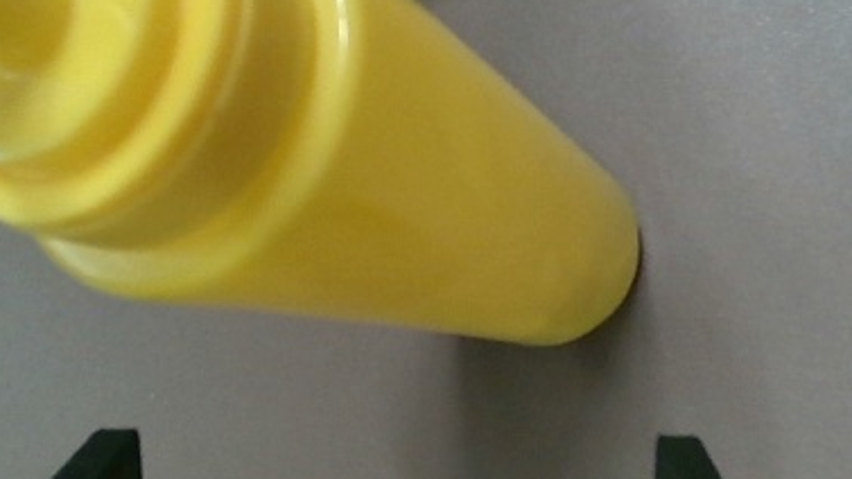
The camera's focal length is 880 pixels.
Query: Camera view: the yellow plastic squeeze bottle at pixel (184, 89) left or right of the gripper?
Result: Left
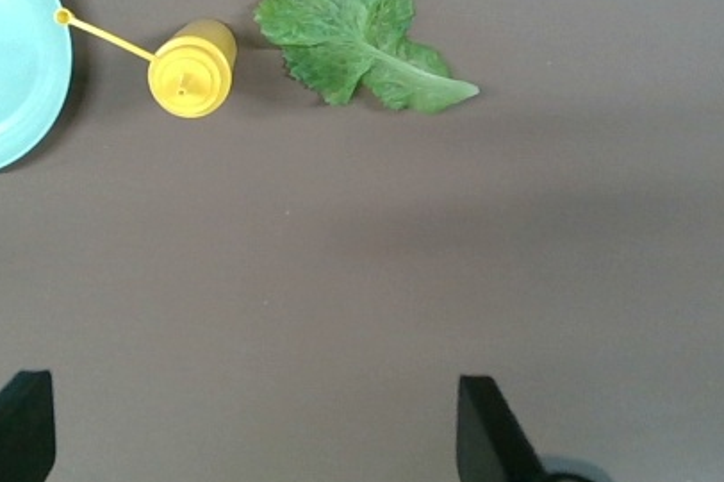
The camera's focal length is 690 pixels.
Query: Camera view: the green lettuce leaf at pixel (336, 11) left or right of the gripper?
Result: Right
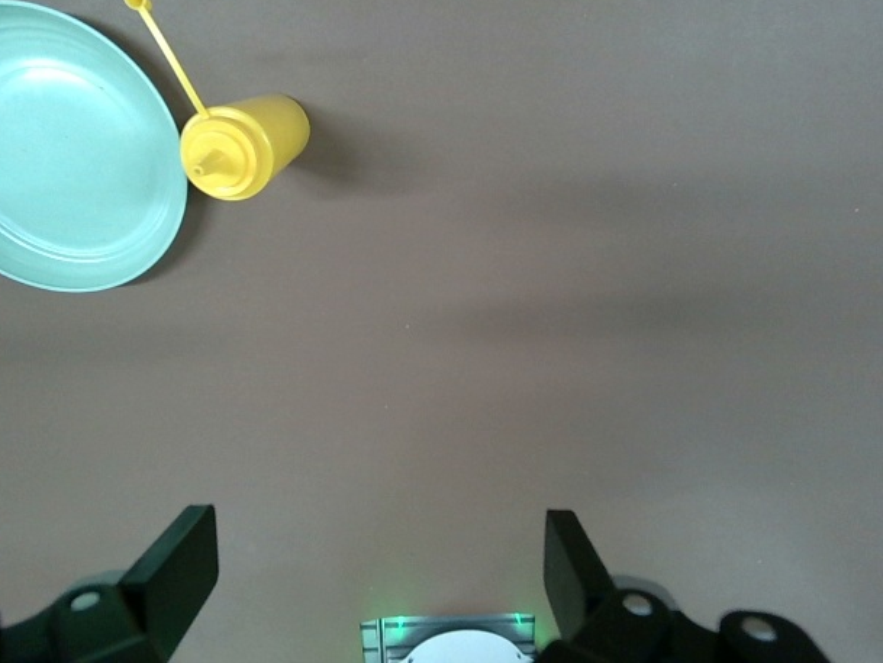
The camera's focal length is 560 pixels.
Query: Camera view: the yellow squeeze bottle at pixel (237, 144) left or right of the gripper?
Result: Left
